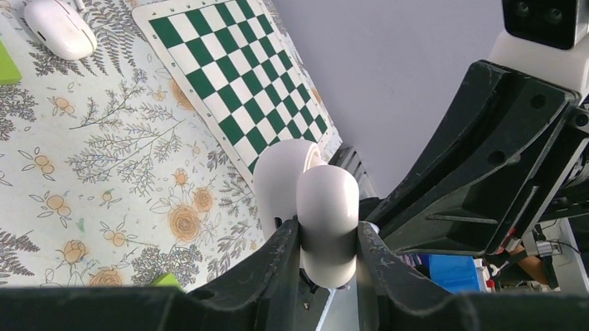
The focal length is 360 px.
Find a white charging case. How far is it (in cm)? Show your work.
Position in the image: (62, 31)
Endpoints: (44, 44), (76, 12)
Apparent size = √((76 − 44)² + (44 − 12)²) = 45 px
True size ≈ 4.3 cm
Distance from the camera = focal length × true size ÷ apparent size = 360 × 4.3 ÷ 45 = 34.4 cm
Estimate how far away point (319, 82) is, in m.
0.824
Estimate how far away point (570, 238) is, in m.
0.950
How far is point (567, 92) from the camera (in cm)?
17.3
